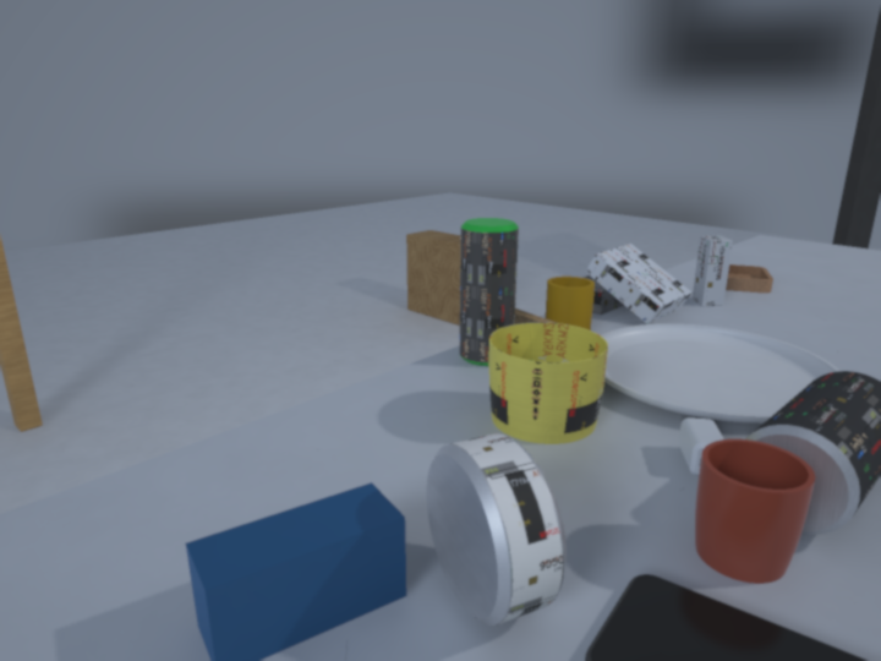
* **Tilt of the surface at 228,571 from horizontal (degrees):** 0
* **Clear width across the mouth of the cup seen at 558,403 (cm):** 8.7
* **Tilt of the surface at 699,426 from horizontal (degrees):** 2
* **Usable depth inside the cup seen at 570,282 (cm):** 5.1
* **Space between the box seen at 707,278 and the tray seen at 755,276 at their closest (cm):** 5.5
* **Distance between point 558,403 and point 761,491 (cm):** 16.5
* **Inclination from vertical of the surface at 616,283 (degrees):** 0
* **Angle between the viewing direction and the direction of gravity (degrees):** 71
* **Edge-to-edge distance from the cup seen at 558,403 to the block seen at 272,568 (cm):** 16.1
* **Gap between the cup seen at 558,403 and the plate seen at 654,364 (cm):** 3.0
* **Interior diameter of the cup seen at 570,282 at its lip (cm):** 4.1
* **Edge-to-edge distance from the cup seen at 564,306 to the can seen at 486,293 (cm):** 6.7
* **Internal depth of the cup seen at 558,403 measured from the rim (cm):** 6.4
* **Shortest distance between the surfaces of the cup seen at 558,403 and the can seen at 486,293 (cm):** 6.5
